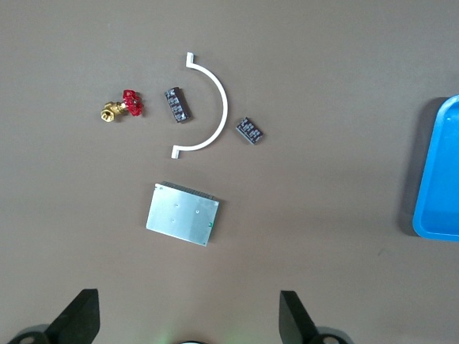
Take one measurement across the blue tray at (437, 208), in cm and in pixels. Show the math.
Physical span ≈ 22.0 cm
Edge pixels: (436, 120), (436, 239)
Span in the image = 239 - 120 = 119 px
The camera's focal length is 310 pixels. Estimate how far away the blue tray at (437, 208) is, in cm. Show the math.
Distance = focal length × physical span / span in the image = 310 × 22.0 / 119 = 57.3 cm
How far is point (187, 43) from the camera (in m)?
0.57
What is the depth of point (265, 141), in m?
0.60
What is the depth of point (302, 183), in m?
0.61
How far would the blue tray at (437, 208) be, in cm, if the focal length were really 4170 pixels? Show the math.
Distance = focal length × physical span / span in the image = 4170 × 22.0 / 119 = 770.9 cm
